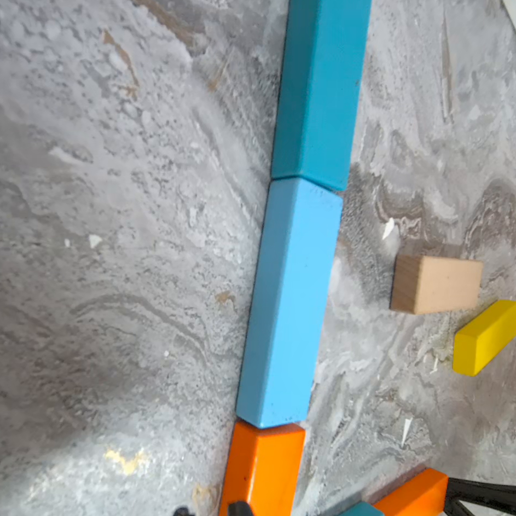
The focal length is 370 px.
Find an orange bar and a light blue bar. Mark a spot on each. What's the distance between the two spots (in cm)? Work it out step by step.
Orange bar: pixel (263, 451), depth ≈ 13.9 cm
Light blue bar: pixel (303, 208), depth ≈ 13.2 cm
Gap across the image ≈ 8.5 cm
Depth gap = 13.9 - 13.2 = 0.7 cm
Distance = √(gap across the image² + depth gap²) = √(8.5² + 0.7²) = 8.5 cm
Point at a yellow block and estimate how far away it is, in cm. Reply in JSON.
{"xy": [486, 335], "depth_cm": 26.9}
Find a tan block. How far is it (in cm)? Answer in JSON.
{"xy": [435, 283], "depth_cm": 20.5}
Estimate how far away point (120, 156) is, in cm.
10.4
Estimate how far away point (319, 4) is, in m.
0.12
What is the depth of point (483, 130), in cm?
24.7
